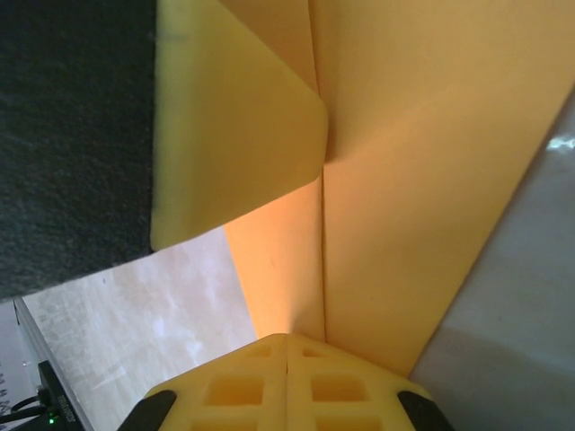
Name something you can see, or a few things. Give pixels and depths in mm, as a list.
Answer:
- paper [404,180]: 63 mm

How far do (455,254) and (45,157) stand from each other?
2.31 inches

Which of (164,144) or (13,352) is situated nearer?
(164,144)

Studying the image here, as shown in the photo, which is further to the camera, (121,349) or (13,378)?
(13,378)

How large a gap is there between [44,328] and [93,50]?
46.2cm

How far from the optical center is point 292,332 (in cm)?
9.3

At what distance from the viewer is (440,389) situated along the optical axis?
0.07m

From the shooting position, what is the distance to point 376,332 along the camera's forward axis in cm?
7.4

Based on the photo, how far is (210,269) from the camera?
0.383 feet

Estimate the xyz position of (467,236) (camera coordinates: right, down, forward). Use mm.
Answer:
(29, 3, 57)

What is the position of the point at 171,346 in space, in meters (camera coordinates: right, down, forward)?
(-0.050, 0.055, 0.152)

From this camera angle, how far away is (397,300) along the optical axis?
0.07m

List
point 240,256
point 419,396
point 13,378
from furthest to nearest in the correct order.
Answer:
point 13,378, point 240,256, point 419,396

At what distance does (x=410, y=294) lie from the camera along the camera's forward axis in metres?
0.07

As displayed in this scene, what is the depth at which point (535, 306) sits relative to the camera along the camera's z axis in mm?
53

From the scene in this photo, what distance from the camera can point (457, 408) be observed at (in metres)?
0.06

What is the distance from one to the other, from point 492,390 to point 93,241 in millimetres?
65

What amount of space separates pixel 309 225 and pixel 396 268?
0.02 m
